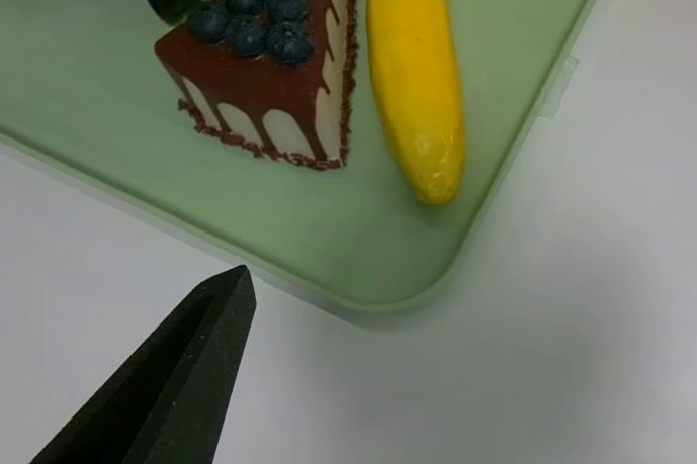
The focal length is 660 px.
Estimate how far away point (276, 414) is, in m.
0.252
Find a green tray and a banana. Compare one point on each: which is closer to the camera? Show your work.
Green tray: pixel (11, 30), depth ≈ 30.1 cm
Banana: pixel (412, 45), depth ≈ 24.2 cm
Comparison: 24.2 < 30.1
Closer to the camera: banana
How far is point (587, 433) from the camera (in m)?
0.242
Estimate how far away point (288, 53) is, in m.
0.229
